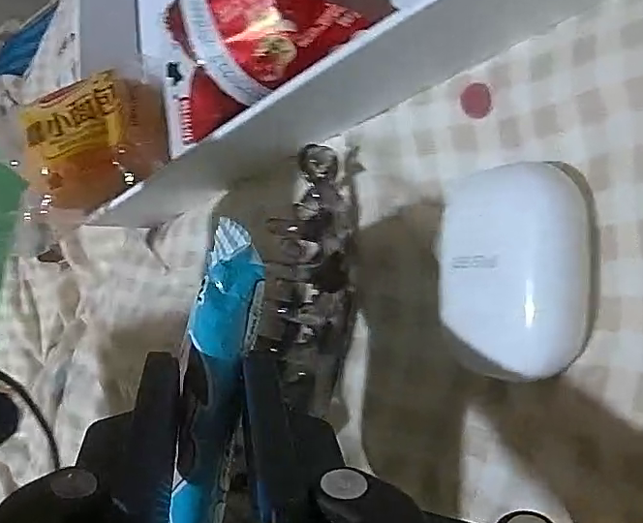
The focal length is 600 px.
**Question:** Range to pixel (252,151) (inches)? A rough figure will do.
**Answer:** 8 in

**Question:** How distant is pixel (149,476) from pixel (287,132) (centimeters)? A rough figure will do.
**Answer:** 12 cm

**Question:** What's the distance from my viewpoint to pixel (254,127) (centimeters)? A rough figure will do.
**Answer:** 18 cm

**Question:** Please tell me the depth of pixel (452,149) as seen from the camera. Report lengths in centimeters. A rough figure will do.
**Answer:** 16 cm

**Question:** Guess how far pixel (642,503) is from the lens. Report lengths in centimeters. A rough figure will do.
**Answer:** 10 cm

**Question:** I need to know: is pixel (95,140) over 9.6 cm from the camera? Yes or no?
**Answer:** yes

